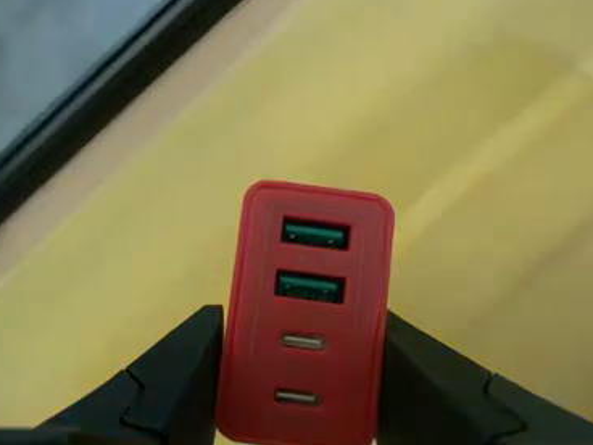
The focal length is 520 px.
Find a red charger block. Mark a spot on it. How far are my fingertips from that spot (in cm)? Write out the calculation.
Where the fingertips would meet: pixel (288, 328), depth ≈ 11.0 cm
Red charger block: pixel (305, 334), depth ≈ 9.0 cm
Forward = object depth − fingertip depth = 9.0 − 11.0 = -2.0 cm
Right of the fingertips ≈ 0.1 cm
Down from the fingertips ≈ -0.2 cm
Distance = √(forward² + right² + down²) = √((-2.0)² + 0.1² + (-0.2)²) = 2.0 cm
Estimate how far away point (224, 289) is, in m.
0.210
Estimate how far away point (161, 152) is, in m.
0.169
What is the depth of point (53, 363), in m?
0.206
